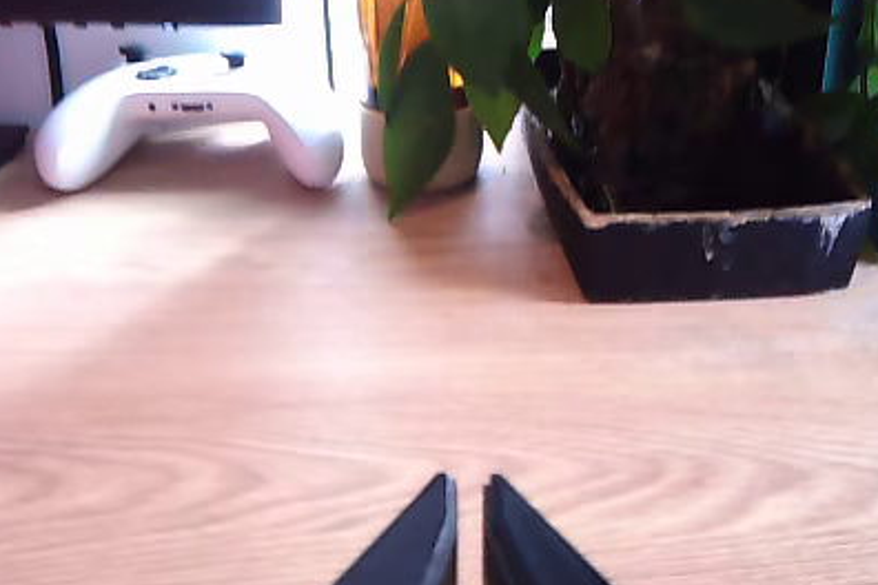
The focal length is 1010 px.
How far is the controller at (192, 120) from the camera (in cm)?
50.8
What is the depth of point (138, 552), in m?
0.301
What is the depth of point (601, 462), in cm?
33.4
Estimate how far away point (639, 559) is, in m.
0.296
